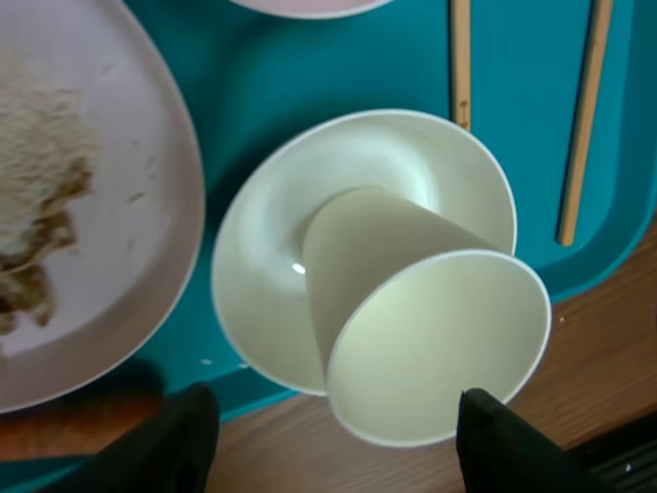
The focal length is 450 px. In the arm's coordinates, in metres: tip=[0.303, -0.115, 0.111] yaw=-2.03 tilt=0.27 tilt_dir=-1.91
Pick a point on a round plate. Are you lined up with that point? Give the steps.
Round plate: at (121, 275)
Going straight down, the gripper lands at: (270, 224)
Offset right in the picture ≈ -0.063 m
Offset up in the picture ≈ -0.018 m
Picture right, in the arm's axes = (cos(yaw), sin(yaw)) = (cos(-2.03), sin(-2.03)) = (-0.443, -0.896)
Picture up, in the arm's axes = (-sin(yaw), cos(yaw)) = (0.896, -0.443)
Move = offset right · picture right + offset up · picture up = -0.063 · (-0.443, -0.896) + (-0.018) · (0.896, -0.443) = (0.012, 0.064) m
New position = tip + move = (0.303, -0.115) + (0.012, 0.064) = (0.315, -0.051) m
Length of the move = √(0.012² + 0.064²) = 0.065 m
Lined up (within 0.02 m)? 0.065 ≥ 0.02, so no
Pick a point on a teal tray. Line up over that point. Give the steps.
Teal tray: at (275, 74)
Going straight down, the gripper lands at: (270, 224)
Offset right in the picture ≈ 0.006 m
Offset up in the picture ≈ 0.060 m
Picture right, in the arm's axes = (cos(yaw), sin(yaw)) = (cos(-2.03), sin(-2.03)) = (-0.443, -0.896)
Picture up, in the arm's axes = (-sin(yaw), cos(yaw)) = (0.896, -0.443)
Move = offset right · picture right + offset up · picture up = 0.006 · (-0.443, -0.896) + 0.060 · (0.896, -0.443) = (0.051, -0.032) m
New position = tip + move = (0.303, -0.115) + (0.051, -0.032) = (0.354, -0.147) m
Length of the move = √(0.051² + (-0.032)²) = 0.060 m
Lined up before moving (within 0.02 m)? 0.060 ≥ 0.02, so no
